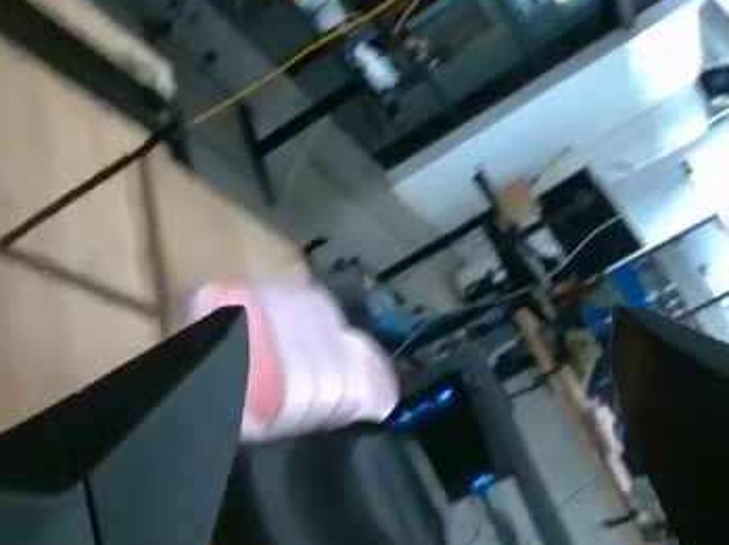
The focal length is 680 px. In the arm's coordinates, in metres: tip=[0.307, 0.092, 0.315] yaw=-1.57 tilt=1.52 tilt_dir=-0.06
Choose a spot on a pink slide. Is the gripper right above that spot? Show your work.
Pink slide: at (322, 389)
Spot straight below the gripper: left of the picture
Gap right in the picture ~ 0.136 m
Gap up in the picture ~ 0.223 m
Picture right, in the arm's axes = (cos(yaw), sin(yaw)) = (cos(-1.57), sin(-1.57)) = (0.001, -1.000)
Picture up, in the arm's axes = (-sin(yaw), cos(yaw)) = (1.000, 0.001)
Move = gap right * picture right + gap up * picture up = 0.136 * (0.001, -1.000) + 0.223 * (1.000, 0.001) = (0.223, -0.136) m
Goal = tip + move = (0.307, 0.092) + (0.223, -0.136) = (0.530, -0.044) m
Distance to move = sqrt(0.223**2 + (-0.136)**2) = 0.261 m
Lined up (within 0.02 m)? 0.261 >= 0.02, so no
